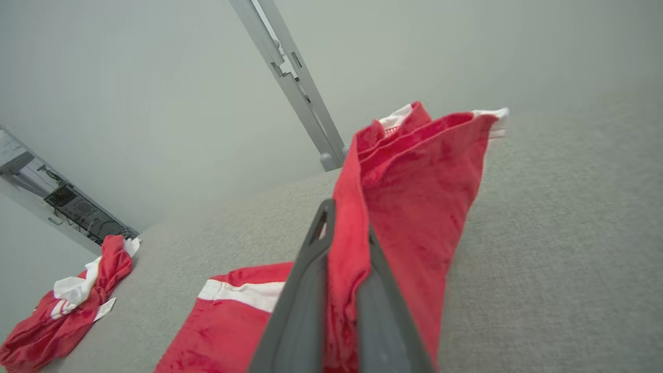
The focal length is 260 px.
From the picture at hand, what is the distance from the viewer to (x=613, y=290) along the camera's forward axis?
13.9 centimetres

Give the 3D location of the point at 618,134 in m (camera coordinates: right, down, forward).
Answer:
(0.256, -0.045, 0.216)

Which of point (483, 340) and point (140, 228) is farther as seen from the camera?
point (140, 228)

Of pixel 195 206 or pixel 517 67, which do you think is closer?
pixel 517 67

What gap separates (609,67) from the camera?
1.584 ft

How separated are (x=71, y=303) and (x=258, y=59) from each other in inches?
21.88

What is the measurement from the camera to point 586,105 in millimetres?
267

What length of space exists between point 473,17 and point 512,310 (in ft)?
1.726

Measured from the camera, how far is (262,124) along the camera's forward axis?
684 millimetres

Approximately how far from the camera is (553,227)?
181 mm

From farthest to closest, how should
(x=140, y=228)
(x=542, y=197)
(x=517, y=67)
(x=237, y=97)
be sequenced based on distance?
(x=140, y=228), (x=237, y=97), (x=517, y=67), (x=542, y=197)

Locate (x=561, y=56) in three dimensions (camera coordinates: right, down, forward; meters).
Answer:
(0.454, -0.256, 0.485)

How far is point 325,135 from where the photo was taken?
68.5 cm

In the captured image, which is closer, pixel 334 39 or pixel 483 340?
pixel 483 340

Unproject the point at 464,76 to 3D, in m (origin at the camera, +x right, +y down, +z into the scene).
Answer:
(0.284, -0.232, 0.538)

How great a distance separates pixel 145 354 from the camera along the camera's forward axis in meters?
0.265

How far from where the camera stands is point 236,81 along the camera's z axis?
24.30 inches

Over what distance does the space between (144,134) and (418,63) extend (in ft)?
2.578

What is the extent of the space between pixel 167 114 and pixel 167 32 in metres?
0.219

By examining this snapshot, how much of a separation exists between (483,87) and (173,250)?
0.678 meters

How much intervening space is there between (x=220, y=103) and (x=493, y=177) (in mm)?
643

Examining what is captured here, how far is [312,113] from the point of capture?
2.122 ft

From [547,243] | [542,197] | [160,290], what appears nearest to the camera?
[547,243]
